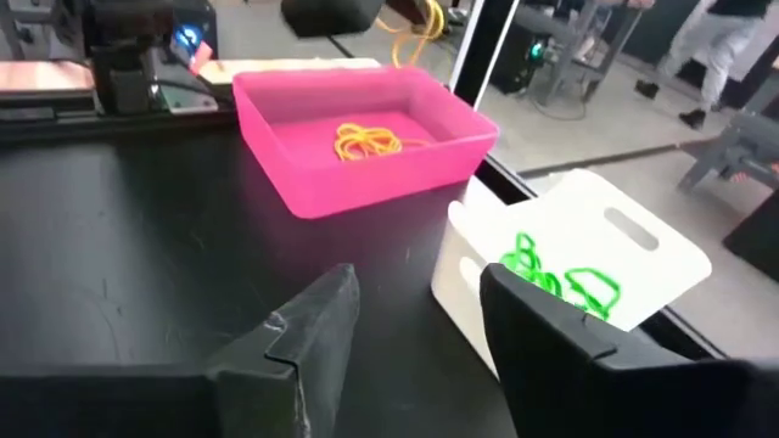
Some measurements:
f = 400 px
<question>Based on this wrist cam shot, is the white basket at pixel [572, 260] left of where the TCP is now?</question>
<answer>Nope</answer>
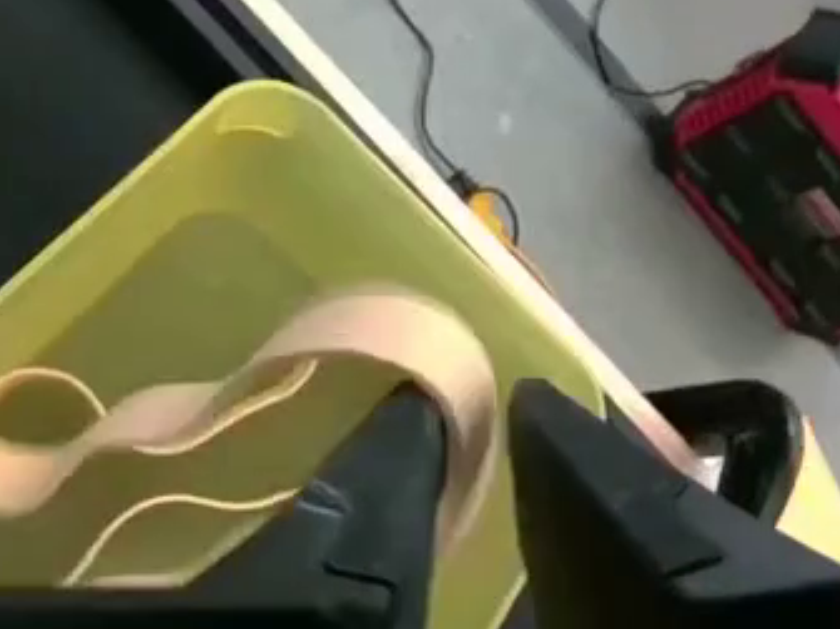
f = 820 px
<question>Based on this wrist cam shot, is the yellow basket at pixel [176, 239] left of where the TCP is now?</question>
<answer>Yep</answer>
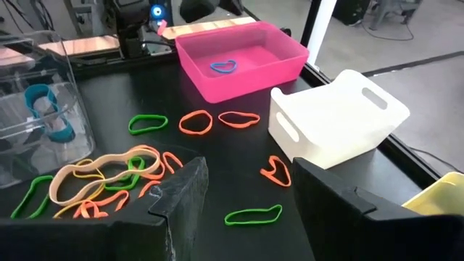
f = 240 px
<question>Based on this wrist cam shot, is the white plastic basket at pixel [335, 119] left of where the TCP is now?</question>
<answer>Nope</answer>
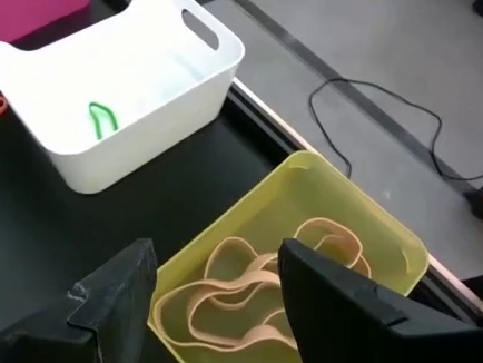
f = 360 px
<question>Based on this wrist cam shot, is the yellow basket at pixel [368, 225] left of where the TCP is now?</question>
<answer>Nope</answer>
